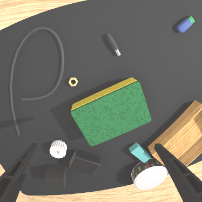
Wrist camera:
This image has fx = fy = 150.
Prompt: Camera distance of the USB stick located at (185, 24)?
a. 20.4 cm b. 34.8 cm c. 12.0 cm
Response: a

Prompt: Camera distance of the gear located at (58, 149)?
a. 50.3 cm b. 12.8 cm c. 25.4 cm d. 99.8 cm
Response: c

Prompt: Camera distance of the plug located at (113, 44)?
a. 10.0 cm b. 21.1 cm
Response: b

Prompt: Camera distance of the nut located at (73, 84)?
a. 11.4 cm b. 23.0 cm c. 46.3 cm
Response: b

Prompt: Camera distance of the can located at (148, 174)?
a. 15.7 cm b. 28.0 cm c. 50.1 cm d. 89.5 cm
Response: b

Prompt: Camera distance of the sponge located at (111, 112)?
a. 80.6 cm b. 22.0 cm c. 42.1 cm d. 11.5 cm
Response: b

